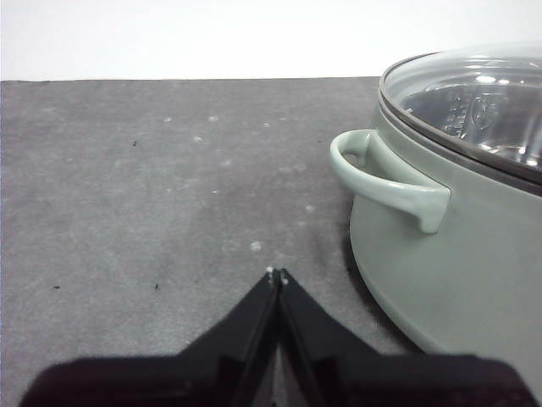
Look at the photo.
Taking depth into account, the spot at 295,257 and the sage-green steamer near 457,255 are 0.15 metres apart.
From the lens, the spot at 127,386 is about 0.05 metres away.
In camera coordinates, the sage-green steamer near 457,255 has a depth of 0.18 metres.
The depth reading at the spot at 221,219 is 0.36 metres.
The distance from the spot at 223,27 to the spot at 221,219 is 0.46 metres.
